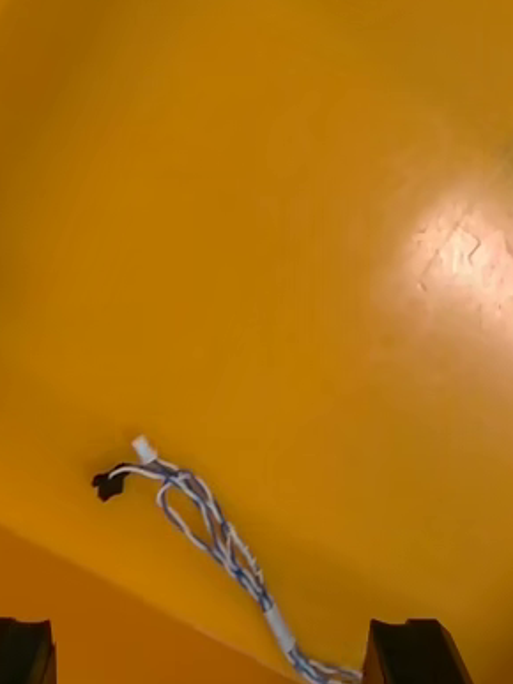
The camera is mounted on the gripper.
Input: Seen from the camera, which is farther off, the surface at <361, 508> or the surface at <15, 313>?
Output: surface at <361, 508>
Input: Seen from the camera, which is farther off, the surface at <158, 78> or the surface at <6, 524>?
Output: surface at <6, 524>
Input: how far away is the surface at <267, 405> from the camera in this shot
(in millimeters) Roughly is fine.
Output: 240
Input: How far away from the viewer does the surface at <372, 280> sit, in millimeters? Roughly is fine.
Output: 233
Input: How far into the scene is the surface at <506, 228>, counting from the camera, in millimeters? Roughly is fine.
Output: 235
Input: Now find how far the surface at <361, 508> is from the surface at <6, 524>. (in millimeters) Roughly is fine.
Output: 125
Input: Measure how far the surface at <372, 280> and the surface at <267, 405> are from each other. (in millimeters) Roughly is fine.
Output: 55
